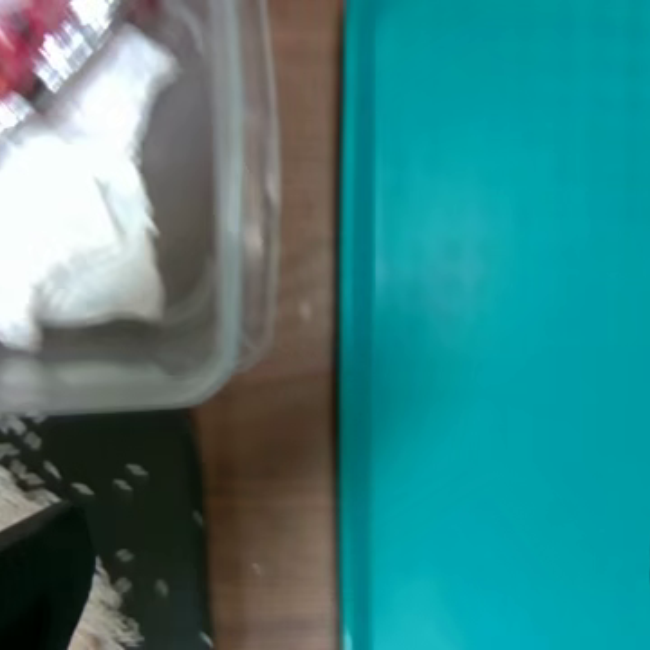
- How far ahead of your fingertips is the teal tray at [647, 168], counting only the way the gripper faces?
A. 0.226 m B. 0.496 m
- A.
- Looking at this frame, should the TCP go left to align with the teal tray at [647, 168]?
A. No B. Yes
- A.
